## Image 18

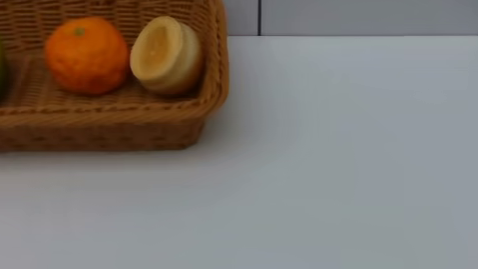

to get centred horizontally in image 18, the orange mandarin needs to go right.
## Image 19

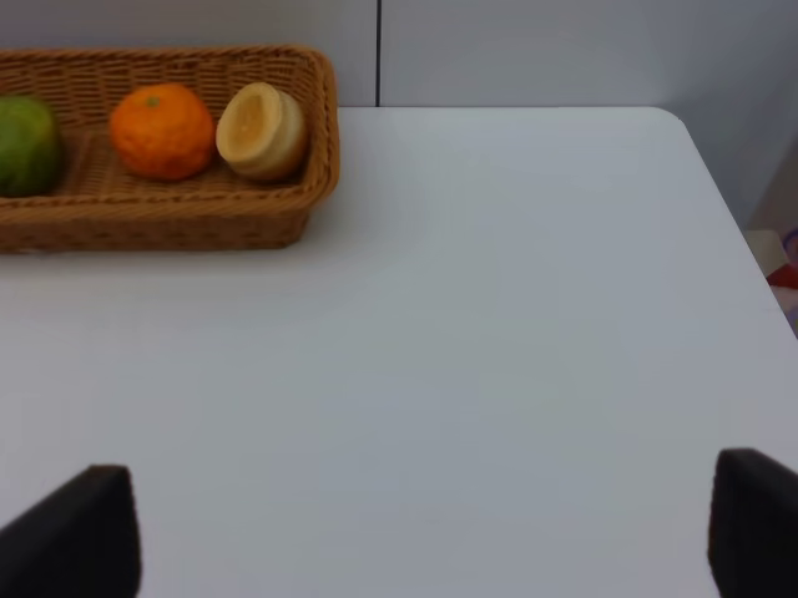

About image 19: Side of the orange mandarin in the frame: left.
